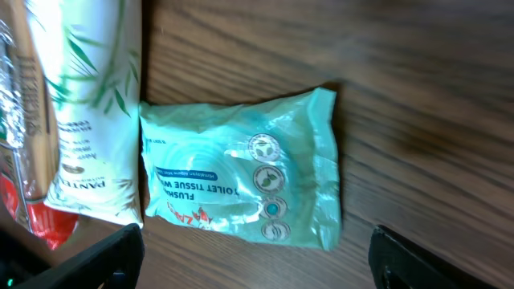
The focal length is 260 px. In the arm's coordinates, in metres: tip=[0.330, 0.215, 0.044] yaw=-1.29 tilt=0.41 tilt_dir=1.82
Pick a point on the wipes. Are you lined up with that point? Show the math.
Wipes: pixel (240, 189)
Where the gripper would land: (281, 193)
Gap right in the image ~ -0.020 m
Gap up in the image ~ -0.001 m
Image right, in the arm's axes = (cos(yaw), sin(yaw)) = (cos(-1.29), sin(-1.29)) = (0.277, -0.961)
Image up, in the arm's axes = (-sin(yaw), cos(yaw)) = (0.961, 0.277)
Move = gap right * image right + gap up * image up = -0.020 * (0.277, -0.961) + (-0.001) * (0.961, 0.277) = (-0.007, 0.019) m
Goal = tip + move = (0.330, 0.215) + (-0.007, 0.019) = (0.323, 0.234) m
Length of the move = sqrt((-0.007)**2 + 0.019**2) = 0.02025 m
Lined up (within 0.02 m)? 0.02025 >= 0.02, so no
